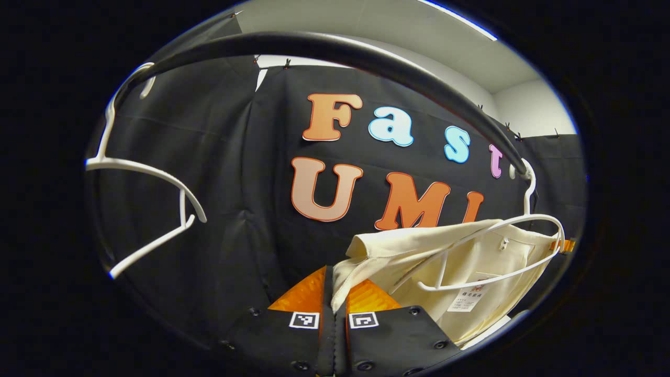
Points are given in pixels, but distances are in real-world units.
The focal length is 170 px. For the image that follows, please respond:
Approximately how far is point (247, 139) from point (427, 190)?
994mm

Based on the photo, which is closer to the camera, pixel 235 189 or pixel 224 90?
pixel 224 90

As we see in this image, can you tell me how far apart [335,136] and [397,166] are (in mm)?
344

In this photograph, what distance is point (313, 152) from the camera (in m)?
0.794

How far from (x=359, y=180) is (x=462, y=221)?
0.703 metres

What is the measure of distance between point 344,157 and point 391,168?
0.236m

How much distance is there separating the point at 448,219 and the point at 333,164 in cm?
72.7

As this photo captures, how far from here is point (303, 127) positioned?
2.590 feet

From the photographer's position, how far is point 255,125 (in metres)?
0.790

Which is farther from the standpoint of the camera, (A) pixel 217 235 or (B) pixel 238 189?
(B) pixel 238 189

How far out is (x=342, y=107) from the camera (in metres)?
0.788

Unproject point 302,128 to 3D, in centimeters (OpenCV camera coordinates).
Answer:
(-16.1, -36.4, 79.0)

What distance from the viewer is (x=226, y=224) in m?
0.691

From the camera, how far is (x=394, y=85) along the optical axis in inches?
30.80

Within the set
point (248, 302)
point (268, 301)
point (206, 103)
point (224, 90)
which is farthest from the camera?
point (268, 301)

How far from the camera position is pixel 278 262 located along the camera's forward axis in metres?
0.935

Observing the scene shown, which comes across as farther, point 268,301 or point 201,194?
point 268,301

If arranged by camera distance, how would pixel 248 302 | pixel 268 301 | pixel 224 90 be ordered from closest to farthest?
pixel 224 90, pixel 248 302, pixel 268 301

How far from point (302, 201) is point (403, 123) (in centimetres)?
70.9

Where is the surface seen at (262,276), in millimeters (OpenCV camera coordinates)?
(-457, 620, 866)

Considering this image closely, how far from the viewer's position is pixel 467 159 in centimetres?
75.6

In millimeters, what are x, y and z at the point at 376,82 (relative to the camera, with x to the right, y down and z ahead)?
(250, -739, 786)

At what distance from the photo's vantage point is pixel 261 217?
2.841ft
